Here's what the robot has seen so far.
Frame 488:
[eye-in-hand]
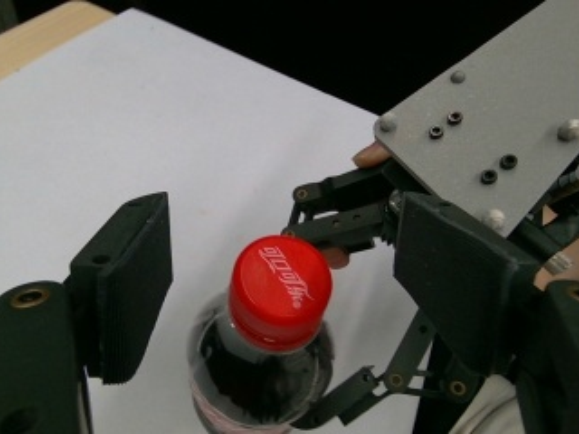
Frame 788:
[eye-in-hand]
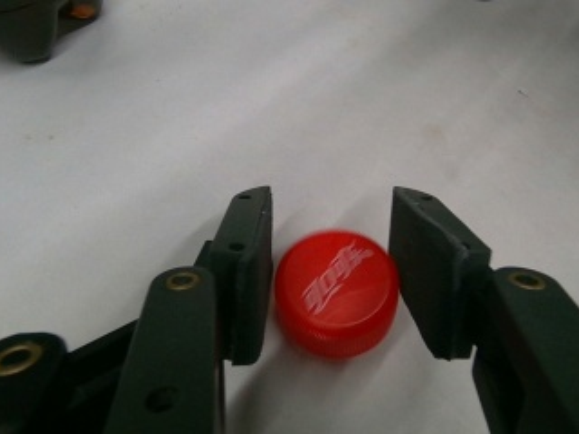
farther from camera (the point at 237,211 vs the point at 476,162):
the point at 476,162
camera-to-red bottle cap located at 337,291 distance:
0.090 meters
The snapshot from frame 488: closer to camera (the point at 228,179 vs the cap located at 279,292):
the cap located at 279,292
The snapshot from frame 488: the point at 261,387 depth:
0.147 meters
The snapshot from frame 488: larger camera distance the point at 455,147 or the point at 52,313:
the point at 455,147
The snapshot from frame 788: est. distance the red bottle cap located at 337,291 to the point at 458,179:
0.089 meters
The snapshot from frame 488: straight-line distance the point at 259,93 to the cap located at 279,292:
0.380 meters
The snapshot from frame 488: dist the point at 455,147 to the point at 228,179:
0.266 meters
